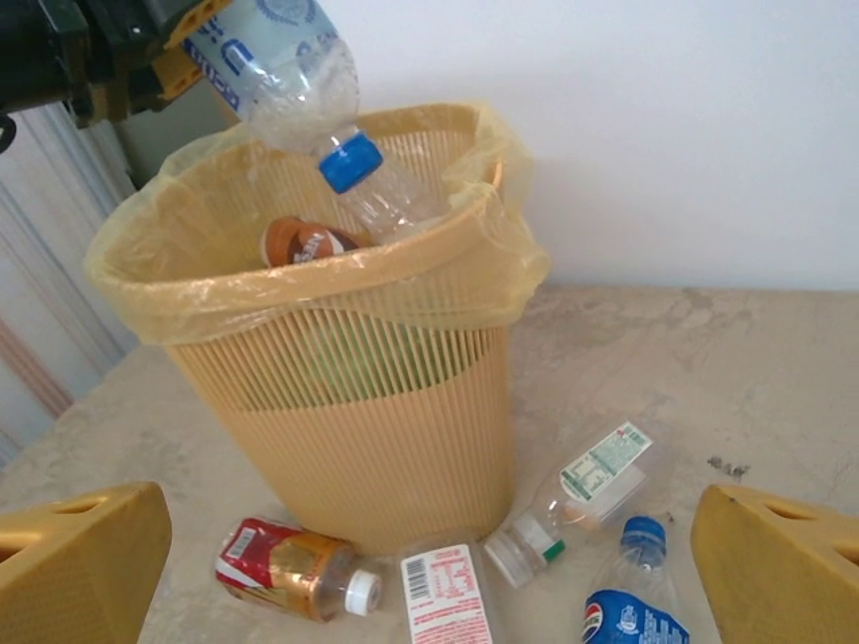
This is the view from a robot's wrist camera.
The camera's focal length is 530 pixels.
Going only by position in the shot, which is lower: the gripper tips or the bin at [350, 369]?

The gripper tips are lower in the shot.

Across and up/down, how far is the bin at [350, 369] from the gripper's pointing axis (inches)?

Go 1.8 in to the left and 3.5 in down.

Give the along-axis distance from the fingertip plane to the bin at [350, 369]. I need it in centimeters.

Roughly 18.6 cm ahead of the tips.

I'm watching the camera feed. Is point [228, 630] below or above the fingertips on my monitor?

Point [228, 630] appears below the fingertips in the picture.

